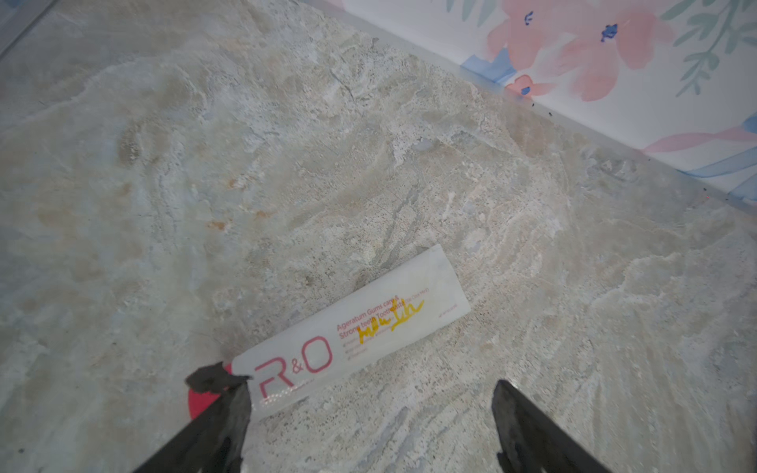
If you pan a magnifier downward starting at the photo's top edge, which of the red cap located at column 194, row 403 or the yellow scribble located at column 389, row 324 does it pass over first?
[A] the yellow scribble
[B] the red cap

[A] the yellow scribble

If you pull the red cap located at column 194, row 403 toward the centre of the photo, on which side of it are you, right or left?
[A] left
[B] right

[B] right

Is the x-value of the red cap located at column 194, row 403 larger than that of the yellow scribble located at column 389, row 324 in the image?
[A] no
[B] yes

[A] no

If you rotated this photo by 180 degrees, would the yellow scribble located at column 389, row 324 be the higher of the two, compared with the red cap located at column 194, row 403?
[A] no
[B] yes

[A] no

